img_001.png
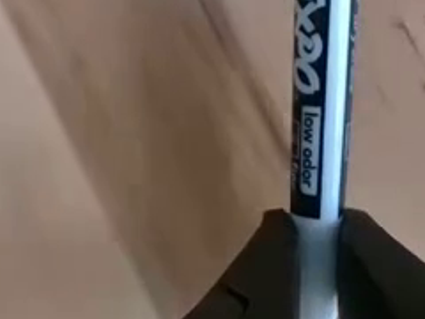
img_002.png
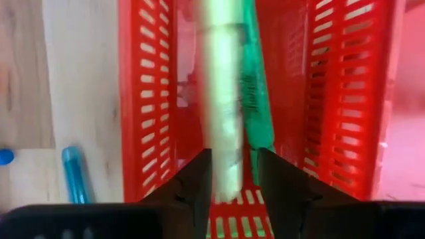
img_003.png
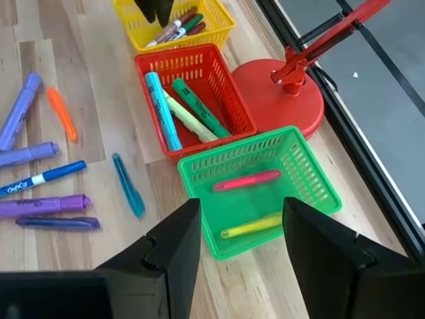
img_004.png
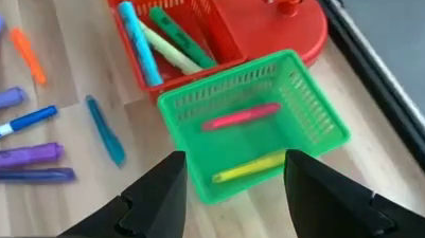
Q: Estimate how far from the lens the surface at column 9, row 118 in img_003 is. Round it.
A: 36cm
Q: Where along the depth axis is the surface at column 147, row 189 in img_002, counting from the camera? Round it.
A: 10cm
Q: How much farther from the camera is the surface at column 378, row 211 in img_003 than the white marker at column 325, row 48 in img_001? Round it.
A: 28cm
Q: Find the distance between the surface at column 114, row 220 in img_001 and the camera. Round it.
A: 13cm
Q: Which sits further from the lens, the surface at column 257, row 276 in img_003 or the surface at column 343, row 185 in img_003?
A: the surface at column 343, row 185 in img_003
